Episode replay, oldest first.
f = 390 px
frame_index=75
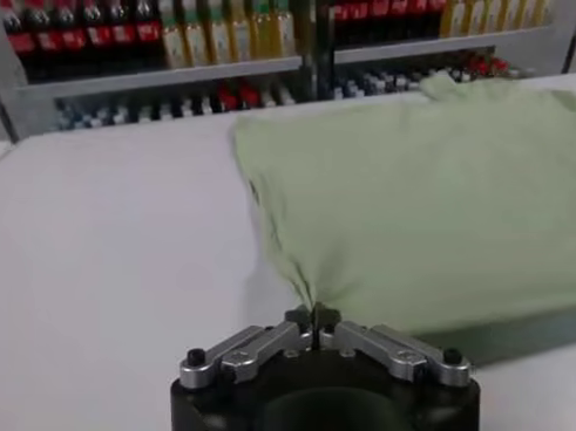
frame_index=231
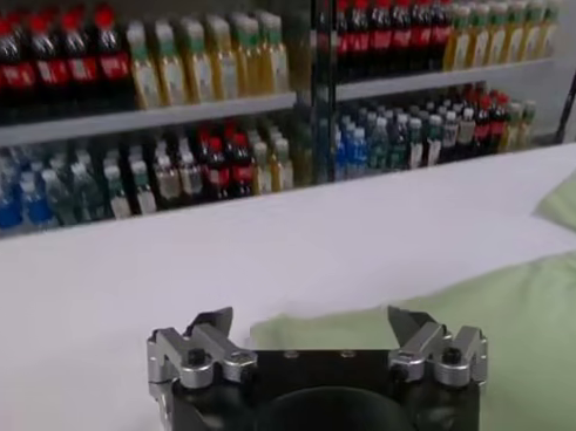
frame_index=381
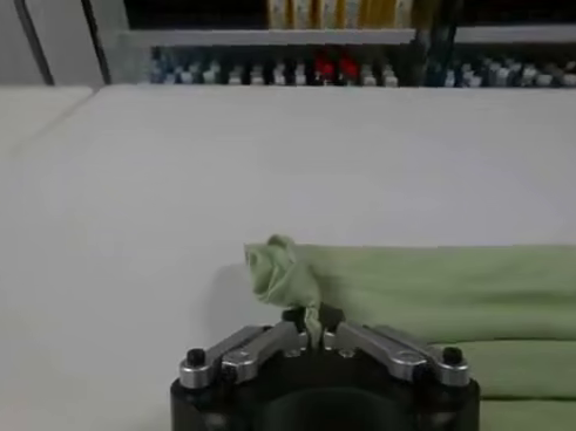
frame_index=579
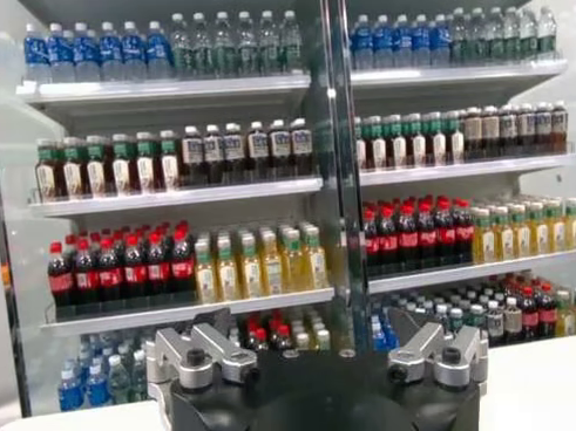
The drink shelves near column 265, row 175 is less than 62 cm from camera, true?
no
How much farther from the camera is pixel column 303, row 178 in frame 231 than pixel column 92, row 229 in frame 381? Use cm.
95.8
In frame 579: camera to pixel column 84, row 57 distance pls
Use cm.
120.0
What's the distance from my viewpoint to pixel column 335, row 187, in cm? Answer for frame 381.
35.2
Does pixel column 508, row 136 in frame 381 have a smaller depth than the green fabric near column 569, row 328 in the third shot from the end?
no
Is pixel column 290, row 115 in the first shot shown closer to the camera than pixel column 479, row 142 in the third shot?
no
